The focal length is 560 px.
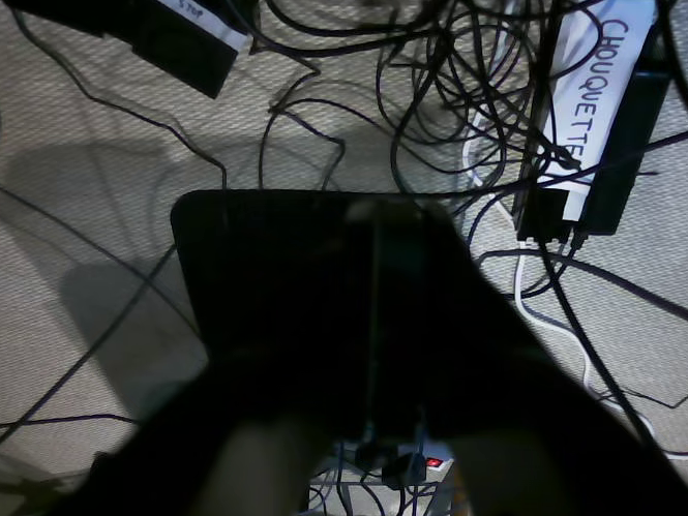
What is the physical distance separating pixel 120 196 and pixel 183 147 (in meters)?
0.141

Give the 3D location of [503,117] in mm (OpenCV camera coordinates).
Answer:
(190, -167, 657)

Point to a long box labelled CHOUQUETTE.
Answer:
(595, 93)

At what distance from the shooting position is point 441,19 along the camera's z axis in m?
0.612

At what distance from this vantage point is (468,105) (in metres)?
0.660

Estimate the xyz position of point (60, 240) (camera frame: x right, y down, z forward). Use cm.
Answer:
(-43.3, -2.6, 91.4)

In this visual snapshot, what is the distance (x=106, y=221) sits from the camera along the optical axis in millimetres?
877

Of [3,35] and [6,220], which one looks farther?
[6,220]

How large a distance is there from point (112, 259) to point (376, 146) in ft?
1.549

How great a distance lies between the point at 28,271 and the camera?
0.965 m

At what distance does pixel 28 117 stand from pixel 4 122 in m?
0.038

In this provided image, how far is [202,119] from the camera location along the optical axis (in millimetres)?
747

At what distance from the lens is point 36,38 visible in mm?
725

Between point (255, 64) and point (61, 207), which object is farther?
point (61, 207)

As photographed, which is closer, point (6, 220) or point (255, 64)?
point (255, 64)

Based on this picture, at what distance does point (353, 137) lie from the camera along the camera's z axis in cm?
71.5

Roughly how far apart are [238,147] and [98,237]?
0.966 feet

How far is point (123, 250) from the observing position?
2.966 ft
